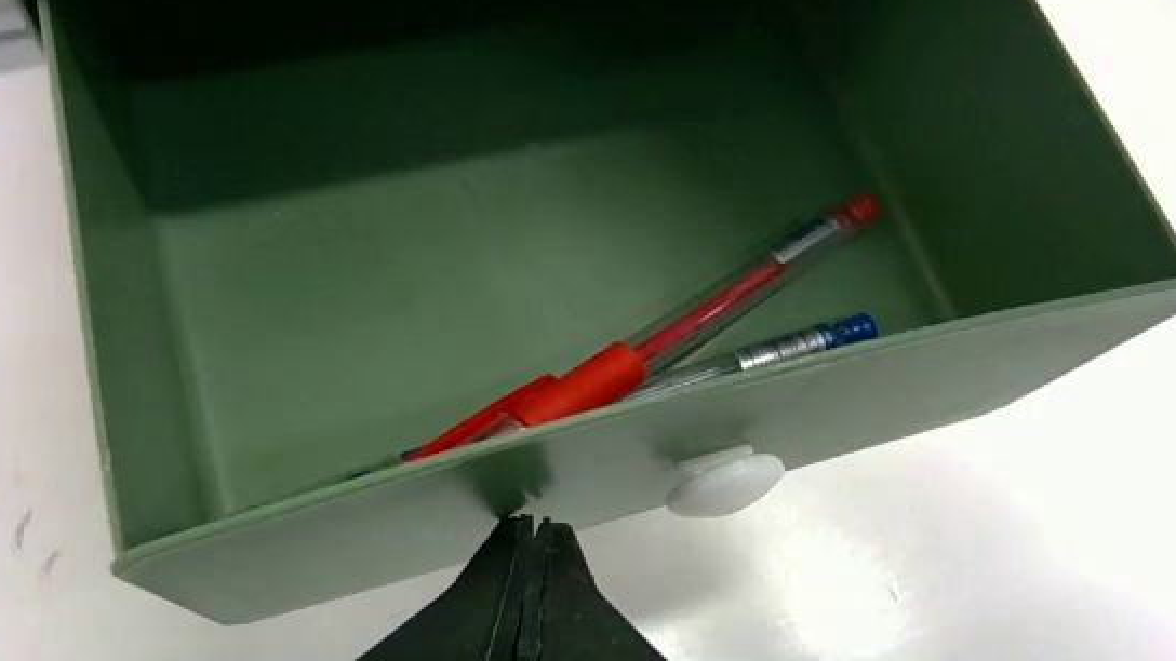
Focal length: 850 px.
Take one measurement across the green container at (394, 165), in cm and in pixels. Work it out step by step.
Real size ≈ 18.6 cm
Opposite edges: (81, 277), (1086, 90)
Size in the image = sqrt((1086 - 81)^2 + (277 - 90)^2) = 1022 px
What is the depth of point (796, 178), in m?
0.212
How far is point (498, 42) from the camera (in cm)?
21.6
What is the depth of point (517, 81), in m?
0.213
